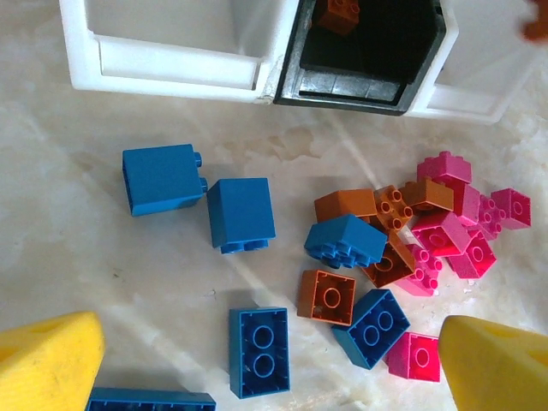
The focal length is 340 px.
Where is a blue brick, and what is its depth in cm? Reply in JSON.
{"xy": [258, 342], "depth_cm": 20.1}
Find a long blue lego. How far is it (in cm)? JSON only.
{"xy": [345, 241], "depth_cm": 20.7}
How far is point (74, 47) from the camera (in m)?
0.169
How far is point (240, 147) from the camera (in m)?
0.244
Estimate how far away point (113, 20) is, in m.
0.223
